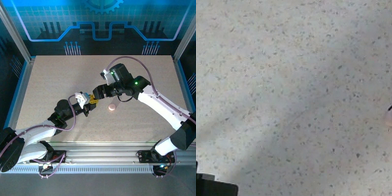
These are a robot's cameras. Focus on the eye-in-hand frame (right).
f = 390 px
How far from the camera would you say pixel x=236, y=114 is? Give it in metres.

0.473 m.

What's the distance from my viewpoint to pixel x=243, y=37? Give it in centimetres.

50.5 cm.

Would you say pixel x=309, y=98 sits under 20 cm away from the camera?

No.

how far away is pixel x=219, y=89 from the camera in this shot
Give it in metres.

0.503 m.

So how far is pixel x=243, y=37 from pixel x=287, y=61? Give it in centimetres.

8.3 cm.

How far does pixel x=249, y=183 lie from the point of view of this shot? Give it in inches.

16.9 in.

